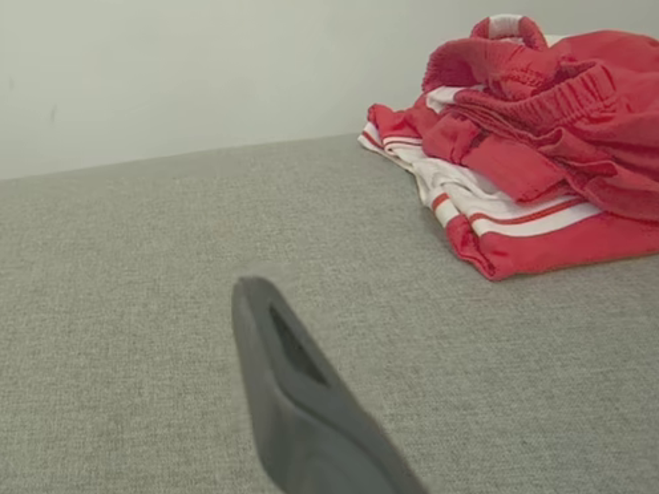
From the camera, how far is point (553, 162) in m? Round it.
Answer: 0.34
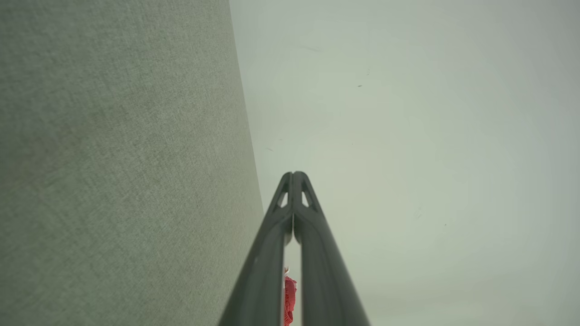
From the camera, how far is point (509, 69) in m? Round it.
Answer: 0.45
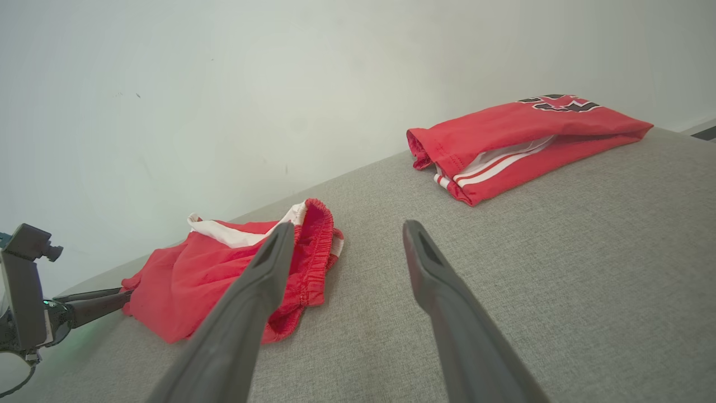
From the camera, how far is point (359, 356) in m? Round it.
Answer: 0.18
